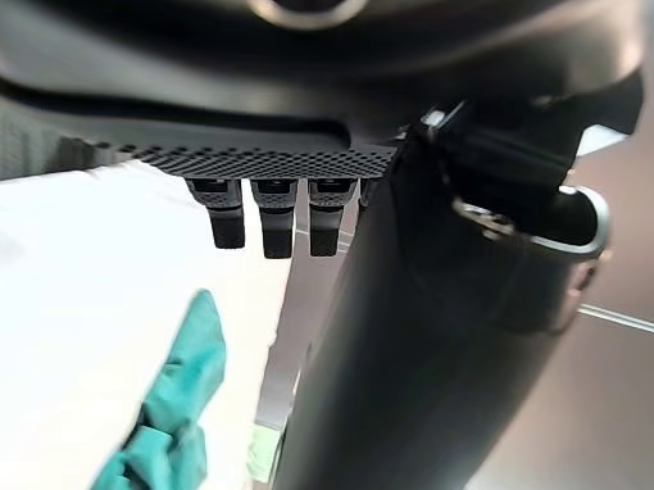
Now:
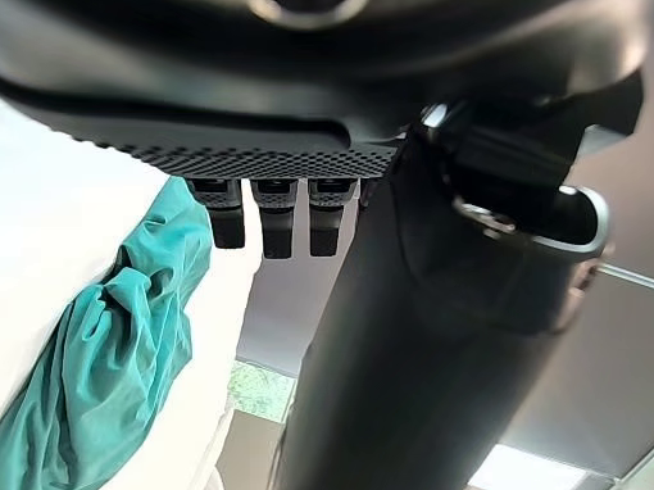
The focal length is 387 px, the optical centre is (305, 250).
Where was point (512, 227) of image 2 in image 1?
on the gripper
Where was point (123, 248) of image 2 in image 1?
[145, 407]
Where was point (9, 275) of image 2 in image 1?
out of view
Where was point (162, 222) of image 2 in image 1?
[182, 367]
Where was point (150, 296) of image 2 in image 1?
[172, 454]
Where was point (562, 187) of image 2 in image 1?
on the gripper
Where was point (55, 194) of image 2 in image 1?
[82, 387]
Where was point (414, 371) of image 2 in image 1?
on the gripper
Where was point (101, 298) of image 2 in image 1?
[125, 472]
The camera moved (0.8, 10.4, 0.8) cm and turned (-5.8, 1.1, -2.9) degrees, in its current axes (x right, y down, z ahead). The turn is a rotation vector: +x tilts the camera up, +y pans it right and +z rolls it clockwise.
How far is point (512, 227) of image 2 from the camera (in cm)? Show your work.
Same point in image 1: it moves with the camera, so can't triangulate
Estimated depth ~ 5.4 cm
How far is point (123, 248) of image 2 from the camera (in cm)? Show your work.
Same point in image 1: (145, 407)
Lens distortion: small
Corrected for the turn = (145, 407) rotated by (5.8, -1.1, 2.9) degrees = (135, 356)
Disparity in y = 356 - 248 = 108 px
Pixels from centre = 356 - 250 = 106 px
Depth = (focal length * move down - pixels from centre * move ahead) / disparity = (387 * 10.4 - 106 * 0.8) / 108 = (4024.8 - 84.8) / 108 = 3940 / 108 = 36.5 cm
